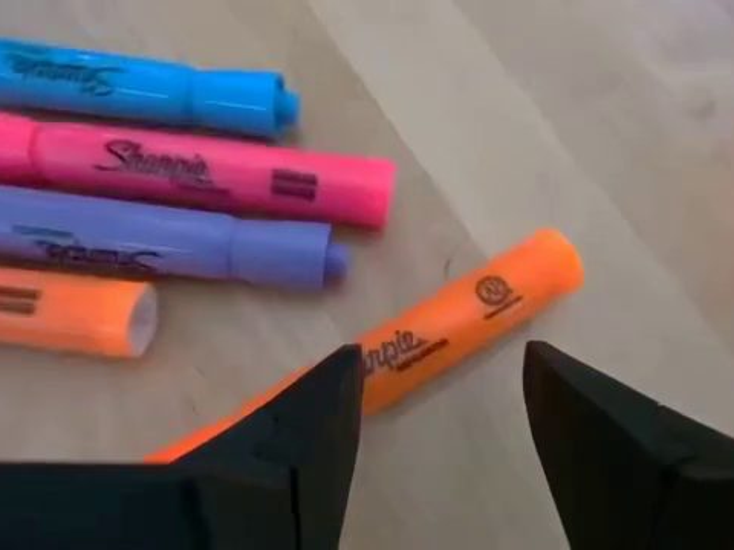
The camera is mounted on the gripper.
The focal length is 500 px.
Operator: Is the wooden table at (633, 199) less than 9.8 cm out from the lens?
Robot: No.
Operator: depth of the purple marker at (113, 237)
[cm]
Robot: The depth is 12.1 cm.
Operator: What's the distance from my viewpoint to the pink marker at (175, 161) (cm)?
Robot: 12.8 cm from the camera.
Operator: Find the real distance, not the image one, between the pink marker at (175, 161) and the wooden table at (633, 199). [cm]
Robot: Approximately 13.3 cm.
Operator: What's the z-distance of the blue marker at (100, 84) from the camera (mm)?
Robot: Estimated at 133 mm.
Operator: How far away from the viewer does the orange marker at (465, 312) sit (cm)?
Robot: Looks like 11.8 cm.
